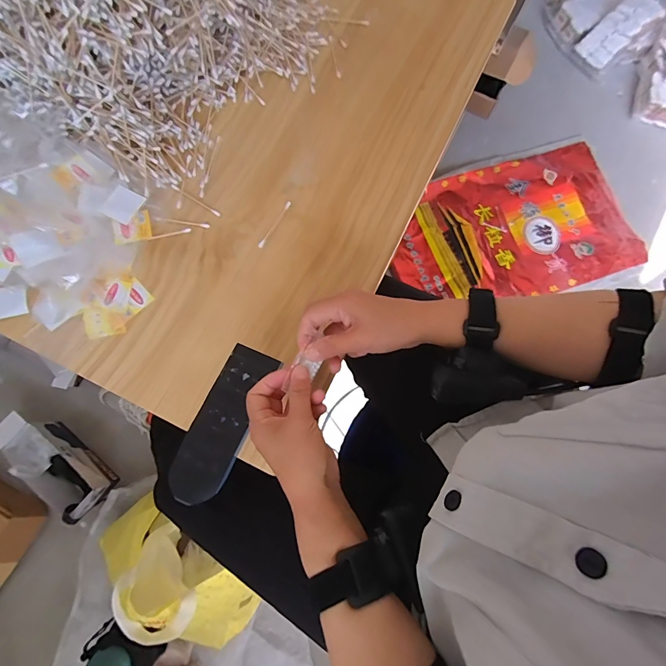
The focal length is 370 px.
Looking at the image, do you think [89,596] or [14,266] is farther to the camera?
[89,596]

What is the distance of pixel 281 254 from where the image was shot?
452 millimetres

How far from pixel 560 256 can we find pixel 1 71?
1198 mm

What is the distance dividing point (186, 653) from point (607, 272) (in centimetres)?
139.5

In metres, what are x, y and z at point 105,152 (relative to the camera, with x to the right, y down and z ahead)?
(-0.291, -0.231, 0.472)

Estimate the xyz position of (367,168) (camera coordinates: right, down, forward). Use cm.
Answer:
(4.6, -22.2, 49.8)

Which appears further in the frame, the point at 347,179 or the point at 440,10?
the point at 440,10

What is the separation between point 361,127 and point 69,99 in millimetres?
358

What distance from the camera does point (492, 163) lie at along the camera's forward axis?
3.744 ft

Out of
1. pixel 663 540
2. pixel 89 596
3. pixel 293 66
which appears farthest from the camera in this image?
pixel 89 596

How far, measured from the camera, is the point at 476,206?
107.7cm

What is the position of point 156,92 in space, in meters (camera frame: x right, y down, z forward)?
(-0.228, -0.312, 0.477)

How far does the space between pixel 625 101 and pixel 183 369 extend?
1.536m

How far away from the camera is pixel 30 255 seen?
430mm

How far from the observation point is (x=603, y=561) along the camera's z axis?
0.558ft

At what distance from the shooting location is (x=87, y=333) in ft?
1.421

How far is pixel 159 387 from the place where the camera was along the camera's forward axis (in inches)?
16.50

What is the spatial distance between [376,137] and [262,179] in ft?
0.555

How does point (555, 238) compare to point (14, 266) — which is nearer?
point (14, 266)

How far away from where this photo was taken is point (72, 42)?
39.6 cm

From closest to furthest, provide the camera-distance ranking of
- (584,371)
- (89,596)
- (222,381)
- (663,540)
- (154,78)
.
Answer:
(663,540) → (584,371) → (222,381) → (154,78) → (89,596)

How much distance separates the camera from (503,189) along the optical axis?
1.090 meters

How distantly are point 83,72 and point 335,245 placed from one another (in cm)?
33.9
